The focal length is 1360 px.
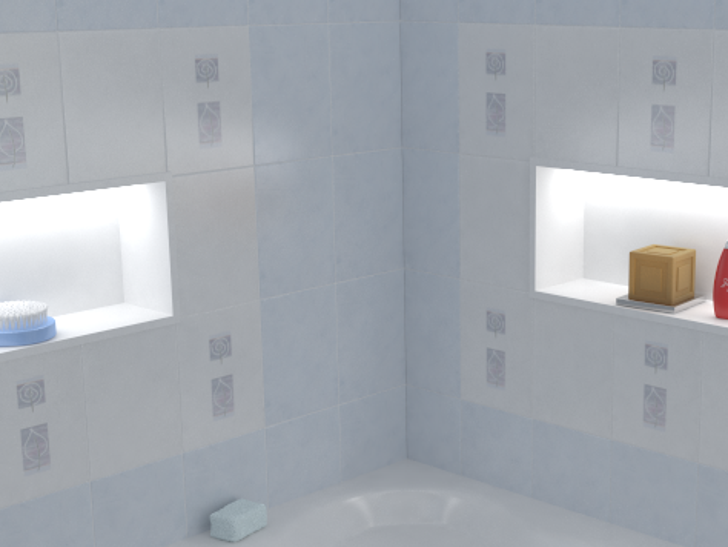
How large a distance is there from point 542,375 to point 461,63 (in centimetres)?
82

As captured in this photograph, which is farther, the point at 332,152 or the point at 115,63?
the point at 332,152

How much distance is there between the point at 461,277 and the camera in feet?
11.8

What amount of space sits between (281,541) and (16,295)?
0.86 meters

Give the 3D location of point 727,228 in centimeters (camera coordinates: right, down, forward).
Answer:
(87, -11, 319)

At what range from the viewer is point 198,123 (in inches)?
127

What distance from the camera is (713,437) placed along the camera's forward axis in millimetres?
3089

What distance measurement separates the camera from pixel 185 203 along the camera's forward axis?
322 cm

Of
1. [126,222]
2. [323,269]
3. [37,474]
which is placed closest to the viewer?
[37,474]

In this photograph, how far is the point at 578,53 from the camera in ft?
10.5

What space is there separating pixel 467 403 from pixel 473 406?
0.08 feet

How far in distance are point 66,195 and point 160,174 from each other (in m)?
0.24

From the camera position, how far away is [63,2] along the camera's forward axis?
9.66 feet

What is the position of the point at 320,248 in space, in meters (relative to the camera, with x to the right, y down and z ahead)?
(-0.11, -0.06, 3.53)

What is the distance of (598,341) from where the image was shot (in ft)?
10.8

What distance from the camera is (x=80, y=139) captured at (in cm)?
301

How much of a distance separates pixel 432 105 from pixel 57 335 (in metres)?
1.14

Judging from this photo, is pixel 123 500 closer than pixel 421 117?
Yes

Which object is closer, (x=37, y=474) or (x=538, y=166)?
(x=37, y=474)

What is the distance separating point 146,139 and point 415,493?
120 centimetres

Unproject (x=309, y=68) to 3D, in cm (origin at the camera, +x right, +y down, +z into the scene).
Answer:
(-13, -51, 343)

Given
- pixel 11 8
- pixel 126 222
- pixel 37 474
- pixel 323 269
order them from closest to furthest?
pixel 11 8 < pixel 37 474 < pixel 126 222 < pixel 323 269

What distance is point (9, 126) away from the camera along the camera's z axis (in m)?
2.90
